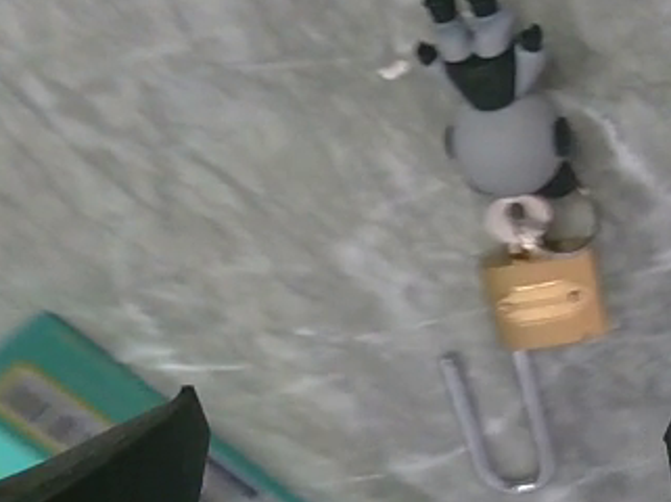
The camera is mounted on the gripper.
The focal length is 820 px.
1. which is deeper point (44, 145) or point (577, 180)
point (44, 145)
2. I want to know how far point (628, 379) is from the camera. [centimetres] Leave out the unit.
22.5
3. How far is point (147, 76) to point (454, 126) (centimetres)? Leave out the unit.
8.2
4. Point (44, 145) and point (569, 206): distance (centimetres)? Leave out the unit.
14.3
